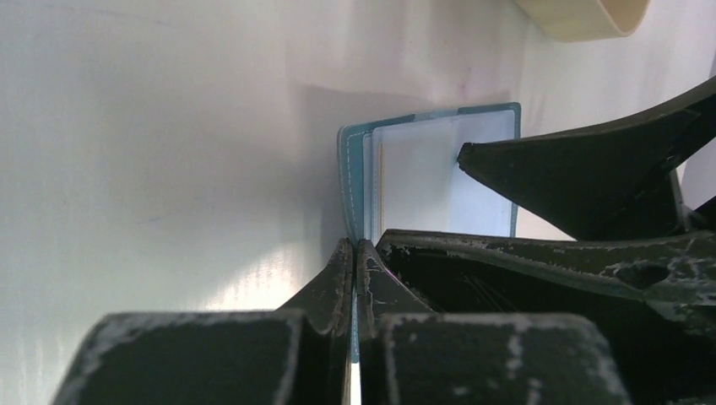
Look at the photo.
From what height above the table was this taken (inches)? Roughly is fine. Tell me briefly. It's 5 inches up.
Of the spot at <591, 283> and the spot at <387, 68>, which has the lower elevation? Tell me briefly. It's the spot at <387, 68>.
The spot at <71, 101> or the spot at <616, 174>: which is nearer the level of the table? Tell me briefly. It's the spot at <71, 101>.
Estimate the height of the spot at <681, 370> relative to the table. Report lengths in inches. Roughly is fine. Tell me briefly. It's 5 inches up.
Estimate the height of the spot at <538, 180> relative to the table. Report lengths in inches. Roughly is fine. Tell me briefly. It's 2 inches up.
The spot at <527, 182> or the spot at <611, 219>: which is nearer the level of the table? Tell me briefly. It's the spot at <527, 182>.
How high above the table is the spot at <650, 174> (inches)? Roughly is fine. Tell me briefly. It's 3 inches up.
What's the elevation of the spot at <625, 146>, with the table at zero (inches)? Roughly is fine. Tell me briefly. Its height is 3 inches.
